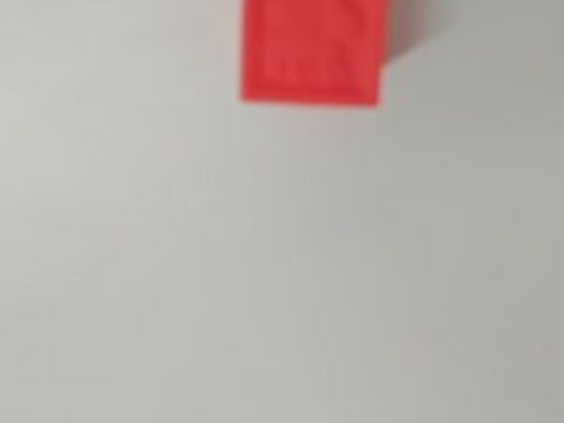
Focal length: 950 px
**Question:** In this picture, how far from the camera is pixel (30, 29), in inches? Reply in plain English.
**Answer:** In camera coordinates, pixel (30, 29) has a depth of 16.0 in.

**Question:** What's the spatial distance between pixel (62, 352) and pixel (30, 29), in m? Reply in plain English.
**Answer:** Pixel (30, 29) lies at a distance from pixel (62, 352) of about 0.156 m.

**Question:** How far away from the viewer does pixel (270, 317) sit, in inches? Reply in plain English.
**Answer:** Pixel (270, 317) lies at roughly 17.8 in from the camera.

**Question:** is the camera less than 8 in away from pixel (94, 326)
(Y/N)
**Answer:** N

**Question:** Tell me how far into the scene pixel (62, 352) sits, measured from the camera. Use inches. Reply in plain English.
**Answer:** From the viewpoint of this photo, pixel (62, 352) is 18.2 in away.

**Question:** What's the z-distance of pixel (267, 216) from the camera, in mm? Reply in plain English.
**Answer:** The z-distance from the camera to pixel (267, 216) is 433 mm.

